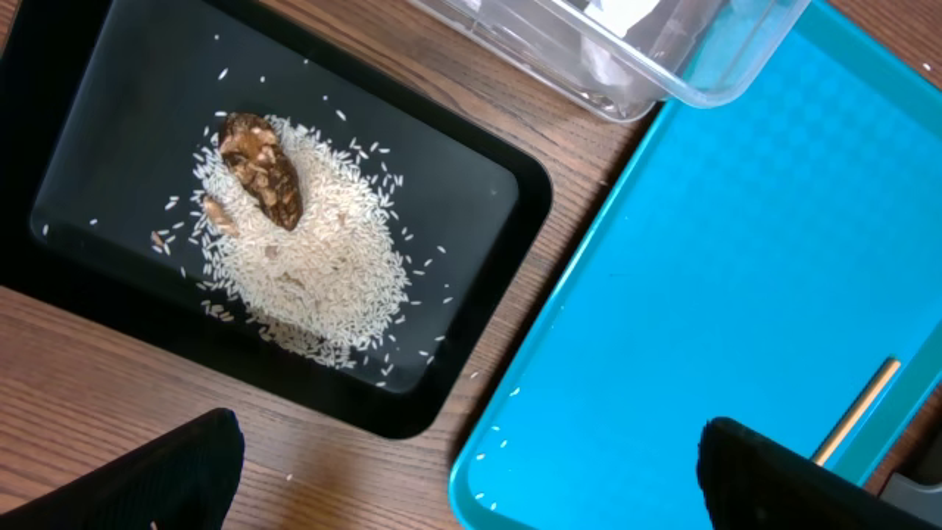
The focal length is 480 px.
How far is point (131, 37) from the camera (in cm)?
25.5
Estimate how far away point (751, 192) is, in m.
0.322
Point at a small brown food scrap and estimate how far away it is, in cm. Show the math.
Position in the image: (256, 161)
Edges: (231, 113), (294, 226)
Apparent size = √((294 − 231)² + (226 − 113)²) = 129 px
Physical size ≈ 7.0 cm
Distance from the camera = focal length × physical size ÷ apparent size = 480 × 7.0 ÷ 129 = 26.0 cm
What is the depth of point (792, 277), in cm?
34.0
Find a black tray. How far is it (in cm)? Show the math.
Position in the image: (112, 89)
Edges: (185, 355), (313, 37)
Apparent size = √((313 − 185)² + (355 − 37)²) = 343 px
Physical size ≈ 20.1 cm
Distance from the camera = focal length × physical size ÷ apparent size = 480 × 20.1 ÷ 343 = 28.1 cm
